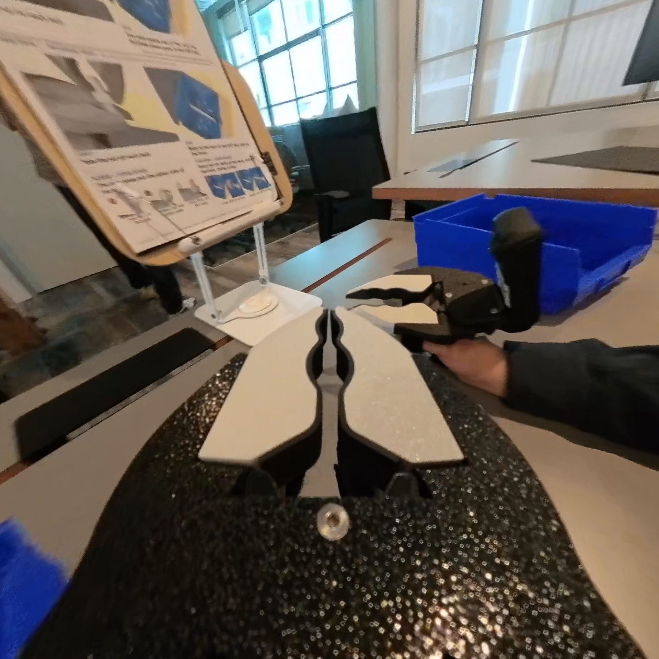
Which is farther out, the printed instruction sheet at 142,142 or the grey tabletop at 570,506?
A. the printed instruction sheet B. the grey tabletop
A
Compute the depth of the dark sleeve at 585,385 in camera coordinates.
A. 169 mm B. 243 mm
B
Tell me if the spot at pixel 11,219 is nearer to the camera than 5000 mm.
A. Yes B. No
A
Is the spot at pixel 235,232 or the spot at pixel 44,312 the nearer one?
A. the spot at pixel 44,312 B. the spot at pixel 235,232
B
